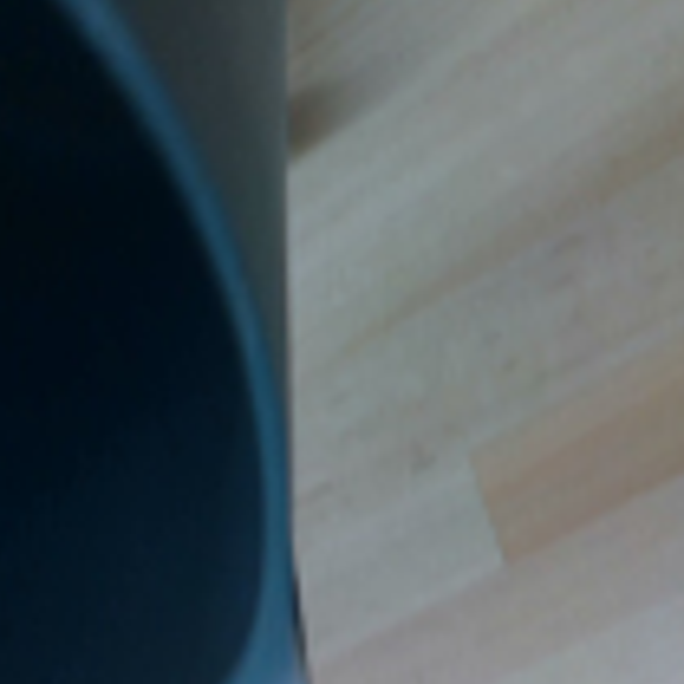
Operator: Tell me if point (517,550) is beyond 15 cm from the camera.
Robot: yes
Operator: 8 cm — is point (328,211) closer than that to the camera?
Robot: no
Operator: Which is further into the scene, point (491,674) or point (485,459)?
Robot: point (491,674)
Operator: How far away from the viewer does point (407,289) sit?
Robot: approx. 17.5 cm
